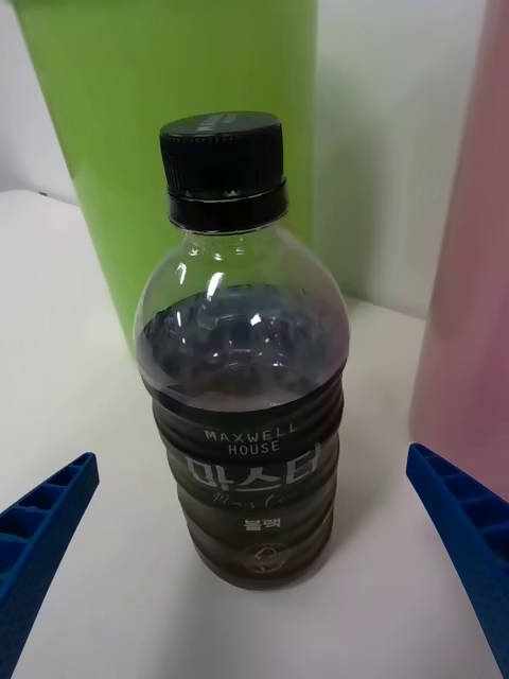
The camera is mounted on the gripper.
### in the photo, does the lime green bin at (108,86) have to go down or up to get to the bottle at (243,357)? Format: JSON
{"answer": "down"}

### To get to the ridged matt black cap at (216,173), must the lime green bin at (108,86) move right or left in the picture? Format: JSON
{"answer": "right"}

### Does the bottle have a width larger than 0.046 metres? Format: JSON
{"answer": true}

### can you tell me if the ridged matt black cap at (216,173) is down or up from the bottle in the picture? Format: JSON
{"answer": "up"}

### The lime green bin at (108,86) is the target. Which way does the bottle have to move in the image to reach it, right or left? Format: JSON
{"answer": "left"}

